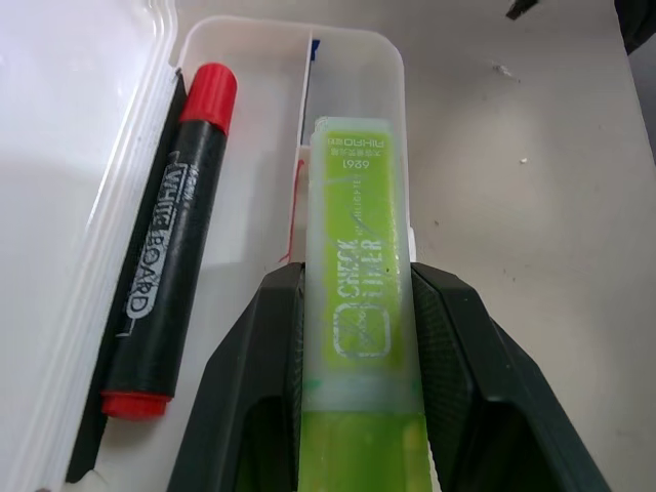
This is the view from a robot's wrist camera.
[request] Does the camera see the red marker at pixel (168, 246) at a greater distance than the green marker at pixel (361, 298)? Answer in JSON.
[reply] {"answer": true}
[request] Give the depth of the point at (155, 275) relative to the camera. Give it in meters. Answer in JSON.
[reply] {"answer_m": 0.109}
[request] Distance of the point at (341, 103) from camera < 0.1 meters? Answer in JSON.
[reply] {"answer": false}
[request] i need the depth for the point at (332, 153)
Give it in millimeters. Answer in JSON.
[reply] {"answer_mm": 110}
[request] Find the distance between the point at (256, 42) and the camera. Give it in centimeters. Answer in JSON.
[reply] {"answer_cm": 15.7}
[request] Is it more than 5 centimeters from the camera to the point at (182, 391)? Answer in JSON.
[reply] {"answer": true}
